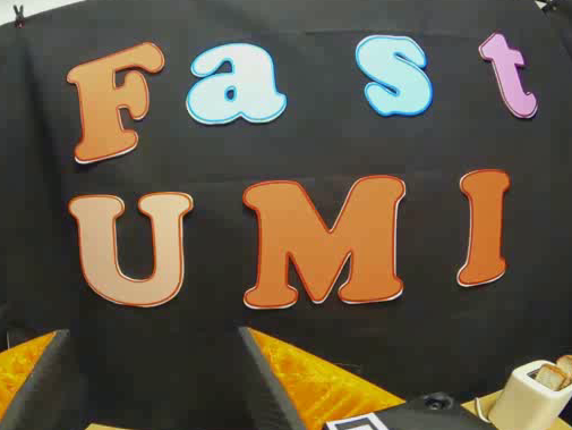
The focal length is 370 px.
Prompt: Please report the distance between the lens and the spot at <142, 281>. Report lengths in cm.
Response: Approximately 81.5 cm

Prompt: Please report the distance between the lens and the spot at <346, 168>. Report lengths in cm.
Response: Approximately 80.5 cm

Prompt: Please report the distance between the lens and the spot at <240, 233>. Report lengths in cm.
Response: Approximately 80.1 cm

Prompt: Please report the distance between the lens and the spot at <68, 279>. Report lengths in cm.
Response: Approximately 83.6 cm

